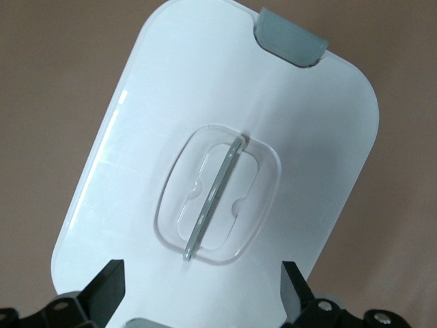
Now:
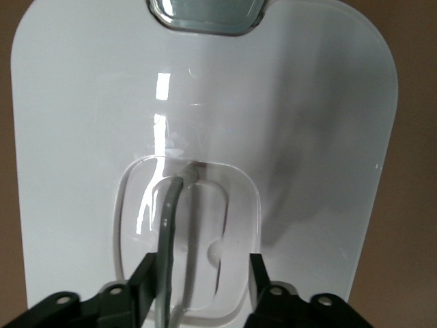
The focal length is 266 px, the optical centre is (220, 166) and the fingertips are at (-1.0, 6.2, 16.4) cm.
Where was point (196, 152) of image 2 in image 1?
[249, 130]
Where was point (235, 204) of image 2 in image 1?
[261, 176]
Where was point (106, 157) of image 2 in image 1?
[184, 115]
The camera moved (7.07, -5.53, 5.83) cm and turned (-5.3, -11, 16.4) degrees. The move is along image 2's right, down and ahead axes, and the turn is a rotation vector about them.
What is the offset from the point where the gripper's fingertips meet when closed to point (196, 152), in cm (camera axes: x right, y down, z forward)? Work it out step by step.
Match in image 1: (249, 130)
Lens distortion: small
With the camera's turn undone = (249, 130) rotated by (5.3, 11, -16.4) degrees = (287, 88)
Disparity in x = 287 − 196 = 91 px
Pixels from centre = 287 − 220 = 67 px
Depth = (focal length × move right − pixels from centre × move ahead) ÷ disparity = (266 × 7.07 − 67 × 5.83) ÷ 91 = (1880.62 − 390.61) ÷ 91 = 1490.01 ÷ 91 = 16.4 cm
Right of the camera = (x − centre x) × depth ÷ focal length = (196 − 220) × 16.4 ÷ 266 = -1.5 cm
Down from the camera = (y − centre y) × depth ÷ focal length = (152 − 166) × 16.4 ÷ 266 = -0.9 cm
From the fingertips = (right, down, depth) − fingertips = (-1.5, -0.9, 16.4) − (-1.0, 6.2, 16.4) = (-0.5, -7.1, 0.0) cm
Is that point where the fingertips would close? no
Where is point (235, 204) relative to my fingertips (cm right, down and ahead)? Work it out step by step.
Match in image 1: (261, 176)
Lens distortion: small
With the camera's turn undone = (261, 176) rotated by (5.3, 11, -16.4) degrees = (313, 131)
Disparity in x = 313 − 235 = 78 px
Pixels from centre = 313 − 220 = 93 px
Depth = (focal length × move right − pixels from centre × move ahead) ÷ disparity = (266 × 7.07 − 93 × 5.83) ÷ 78 = (1880.62 − 542.19) ÷ 78 = 1338.43 ÷ 78 = 17.2 cm
Right of the camera = (x − centre x) × depth ÷ focal length = (235 − 220) × 17.2 ÷ 266 = 1.0 cm
Down from the camera = (y − centre y) × depth ÷ focal length = (204 − 166) × 17.2 ÷ 266 = 2.5 cm
From the fingertips = (right, down, depth) − fingertips = (1.0, 2.5, 17.2) − (-1.0, 6.2, 16.4) = (2.0, -3.7, 0.8) cm
Is that point where the fingertips would close? no
